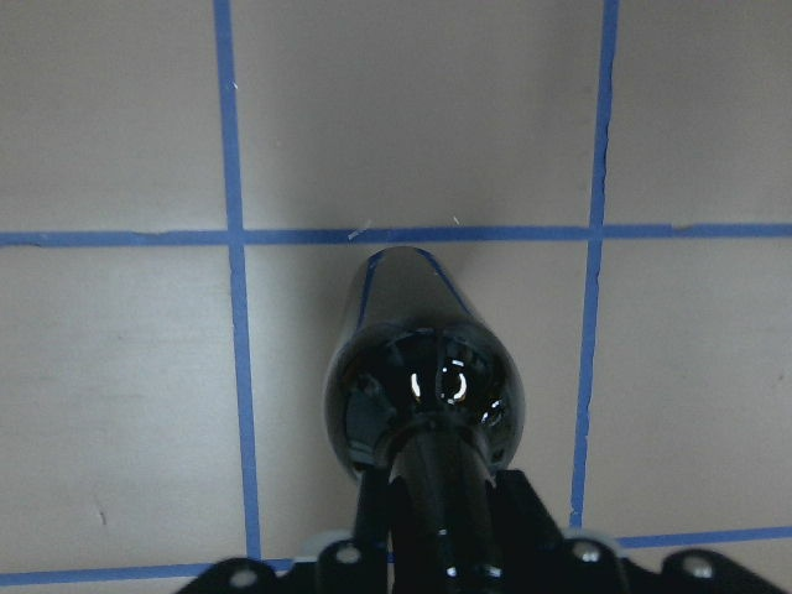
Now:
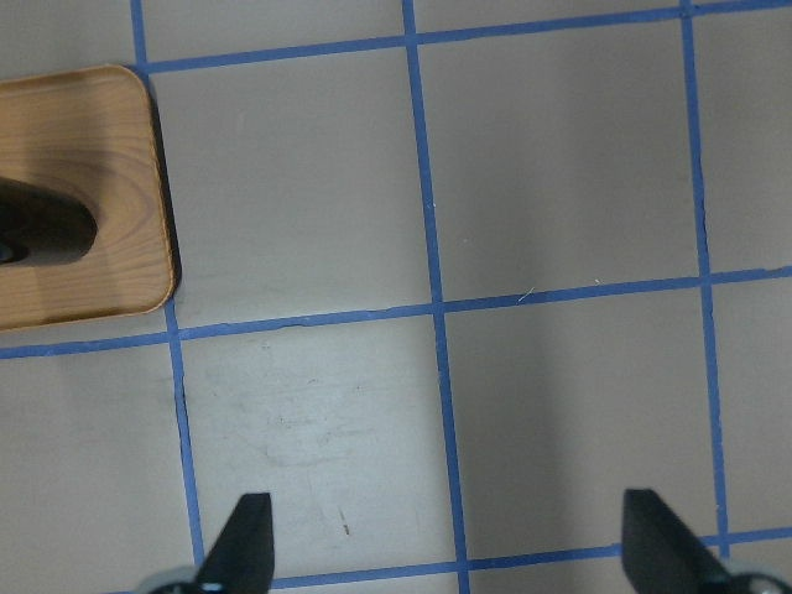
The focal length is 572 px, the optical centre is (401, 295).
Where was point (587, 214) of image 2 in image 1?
[452, 126]
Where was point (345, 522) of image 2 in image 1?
[101, 508]
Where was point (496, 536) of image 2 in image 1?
[299, 532]
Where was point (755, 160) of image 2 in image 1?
[683, 76]
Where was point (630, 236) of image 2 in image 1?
[506, 164]
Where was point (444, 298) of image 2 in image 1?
[246, 225]
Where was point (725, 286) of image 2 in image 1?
[619, 243]
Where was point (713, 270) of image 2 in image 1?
[607, 221]
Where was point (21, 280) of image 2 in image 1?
out of view
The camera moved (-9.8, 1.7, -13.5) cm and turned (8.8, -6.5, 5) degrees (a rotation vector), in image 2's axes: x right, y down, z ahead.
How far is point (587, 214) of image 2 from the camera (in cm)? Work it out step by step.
Match in image 1: (452, 126)
Lens distortion: small
With the camera's turn undone = (452, 126) rotated by (-8.8, 6.5, -5) degrees = (505, 210)
Shift in x = 505 − 587 = -82 px
Pixels from centre = 505 − 401 = 104 px
Depth = (focal length × move right − pixels from centre × move ahead) / shift = (572 × (-9.8) − 104 × (-13.5)) / (-82) = (-5605.6 − (-1404)) / (-82) = -4201.6 / (-82) = 51.2 cm
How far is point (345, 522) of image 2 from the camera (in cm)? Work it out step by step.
Match in image 1: (101, 508)
Lens distortion: small
With the camera's turn undone = (101, 508) rotated by (-8.8, 6.5, -5) degrees = (184, 625)
Shift in x = 184 − 345 = -161 px
Pixels from centre = 184 − 401 = -217 px
Depth = (focal length × move right − pixels from centre × move ahead) / shift = (572 × (-9.8) − (-217) × (-13.5)) / (-161) = (-5605.6 − 2929.5) / (-161) = -8535.1 / (-161) = 53.0 cm
